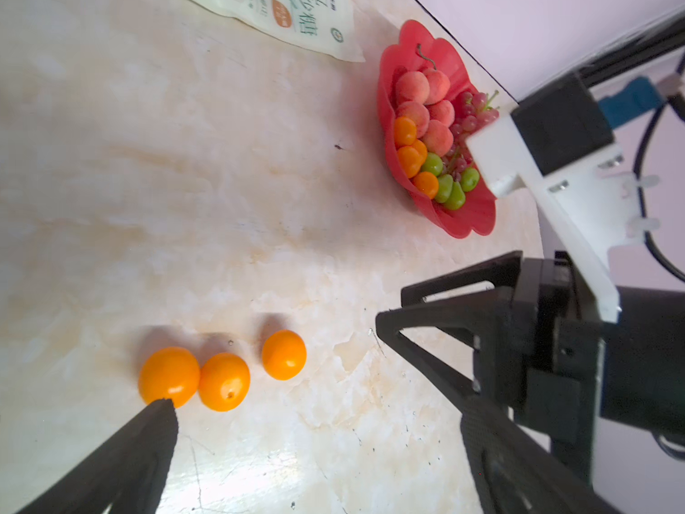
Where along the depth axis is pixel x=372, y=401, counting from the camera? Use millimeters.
300 millimeters

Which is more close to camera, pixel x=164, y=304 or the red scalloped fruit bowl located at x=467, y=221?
pixel x=164, y=304

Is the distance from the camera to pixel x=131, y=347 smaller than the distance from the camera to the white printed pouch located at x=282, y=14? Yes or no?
yes

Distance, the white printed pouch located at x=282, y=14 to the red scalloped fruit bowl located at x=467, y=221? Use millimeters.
302 millimeters

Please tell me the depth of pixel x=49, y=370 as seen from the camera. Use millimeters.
149 millimeters

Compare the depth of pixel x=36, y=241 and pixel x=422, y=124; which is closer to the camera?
pixel x=36, y=241

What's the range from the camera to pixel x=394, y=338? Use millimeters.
188 millimeters

